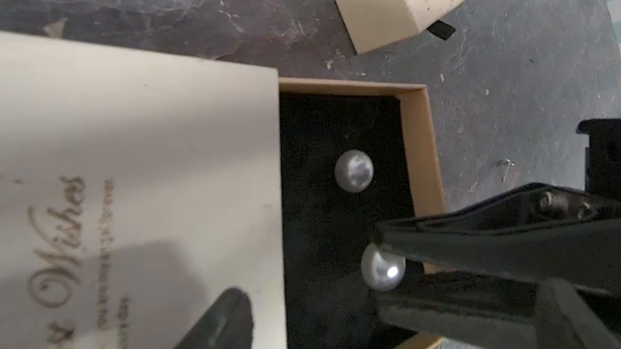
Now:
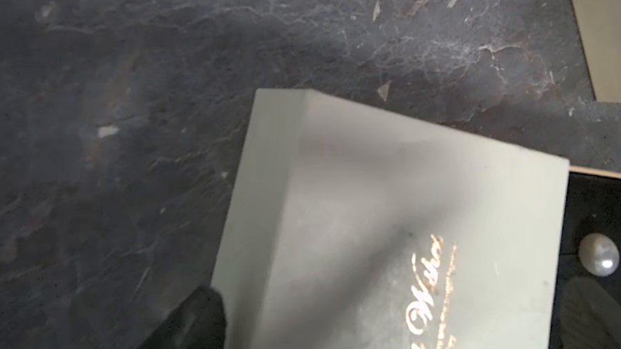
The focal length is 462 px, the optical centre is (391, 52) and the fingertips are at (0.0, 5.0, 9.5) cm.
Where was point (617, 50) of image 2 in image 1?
out of view
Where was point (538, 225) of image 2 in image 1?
[245, 146]
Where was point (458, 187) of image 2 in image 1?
[101, 113]
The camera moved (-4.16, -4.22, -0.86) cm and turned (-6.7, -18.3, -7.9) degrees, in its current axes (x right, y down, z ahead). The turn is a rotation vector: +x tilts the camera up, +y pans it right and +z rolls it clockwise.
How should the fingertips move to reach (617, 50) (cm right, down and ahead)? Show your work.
Same point in image 1: out of view, so can't triangulate
Estimated depth ≈ 19.6 cm
Right of the camera = (x - centre x) × depth / focal length = (617 - 391) × 19.6 / 462 = 9.6 cm
Down from the camera = (y - centre y) × depth / focal length = (50 - 52) × 19.6 / 462 = -0.1 cm
From the fingertips = (right, down, depth) - fingertips = (9.6, -0.1, 19.6) - (0.0, 5.0, 9.5) = (9.6, -5.1, 10.1) cm
Between the fingers? no
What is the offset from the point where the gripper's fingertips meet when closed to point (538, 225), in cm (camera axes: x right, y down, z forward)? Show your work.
Same point in image 1: (245, 146)
Lens distortion: small
With the camera's turn undone = (245, 146) rotated by (6.7, 18.3, 7.9) degrees = (391, 78)
Shift in x = 391 - 538 = -147 px
Pixels from centre = 391 - 391 = 0 px
Depth = (focal length × move right - pixels from centre × move ahead) / shift = (462 × (-4.16) - 0 × (-0.86)) / (-147) = (-1921.92 - 0) / (-147) = -1921.92 / (-147) = 13.1 cm
Right of the camera ≈ 4.2 cm
Down from the camera ≈ 4.6 cm
From the fingertips = (right, down, depth) - fingertips = (4.2, 4.6, 13.1) - (0.0, 5.0, 9.5) = (4.2, -0.4, 3.6) cm
Between the fingers? no
